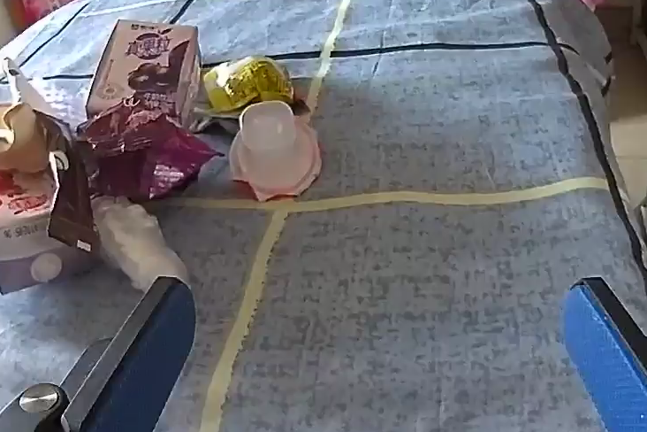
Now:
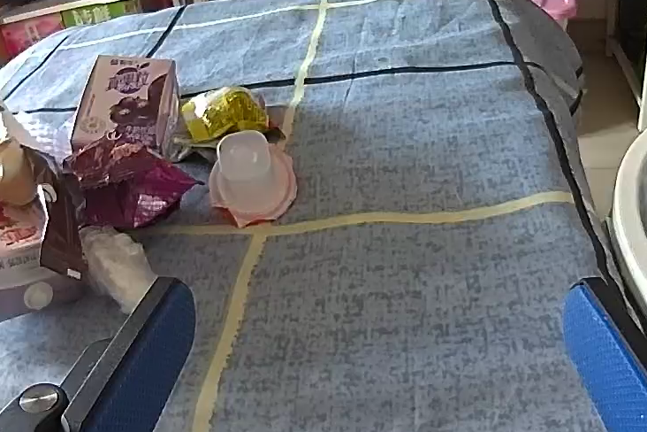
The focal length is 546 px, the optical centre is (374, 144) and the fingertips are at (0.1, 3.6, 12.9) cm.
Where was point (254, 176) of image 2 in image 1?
[278, 147]
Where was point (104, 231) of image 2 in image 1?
[118, 202]
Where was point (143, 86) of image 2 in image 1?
[164, 52]
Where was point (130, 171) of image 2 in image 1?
[147, 139]
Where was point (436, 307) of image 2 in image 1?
[465, 293]
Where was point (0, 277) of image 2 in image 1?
[7, 247]
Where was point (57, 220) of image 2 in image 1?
[69, 189]
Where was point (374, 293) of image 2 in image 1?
[400, 276]
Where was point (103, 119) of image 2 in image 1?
[121, 84]
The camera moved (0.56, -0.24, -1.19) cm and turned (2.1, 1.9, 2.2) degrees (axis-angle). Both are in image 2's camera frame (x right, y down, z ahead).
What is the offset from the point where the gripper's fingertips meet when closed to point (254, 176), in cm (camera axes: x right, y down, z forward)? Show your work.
Same point in image 1: (278, 147)
Lens distortion: small
With the camera's turn undone = (278, 147) rotated by (-2.1, -1.9, -2.2) degrees = (260, 171)
Shift in x = 260 - 254 = 6 px, too small to triangulate
Depth by eye ≈ 27.1 cm
Right of the camera = (x - centre x) * depth / focal length = (254 - 374) * 27.1 / 546 = -6.0 cm
Down from the camera = (y - centre y) * depth / focal length = (176 - 144) * 27.1 / 546 = 1.6 cm
From the fingertips = (right, down, depth) - fingertips = (-6.0, 1.6, 27.1) - (0.1, 3.6, 12.9) = (-6.1, -2.0, 14.2) cm
Would closing now pinch that exact spot? no
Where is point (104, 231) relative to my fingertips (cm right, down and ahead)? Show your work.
Same point in image 1: (118, 202)
Lens distortion: too large to triangulate
Depth by eye ≈ 23.3 cm
Right of the camera ≈ -12.8 cm
Down from the camera ≈ 4.1 cm
From the fingertips = (right, down, depth) - fingertips = (-12.8, 4.1, 23.3) - (0.1, 3.6, 12.9) = (-12.9, 0.5, 10.4) cm
Would closing now pinch that exact spot? no
